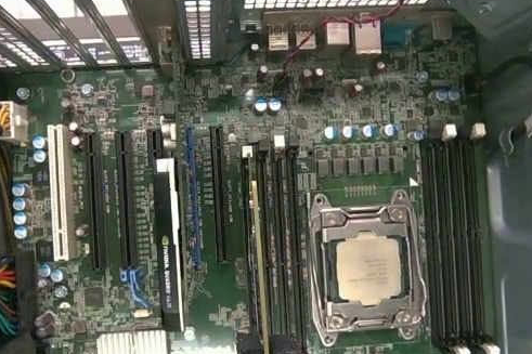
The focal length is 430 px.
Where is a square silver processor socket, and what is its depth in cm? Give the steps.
Position in the image: (367, 270)
Endpoints: (362, 207), (370, 329)
Apparent size = √((370 - 362)² + (329 - 207)²) = 122 px
True size ≈ 8.3 cm
Depth = focal length × true size / apparent size = 430 × 8.3 / 122 = 29.3 cm
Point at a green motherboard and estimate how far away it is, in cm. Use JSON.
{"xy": [219, 324], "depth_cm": 28.6}
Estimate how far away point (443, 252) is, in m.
0.293
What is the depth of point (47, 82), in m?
0.283
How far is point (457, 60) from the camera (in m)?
0.300
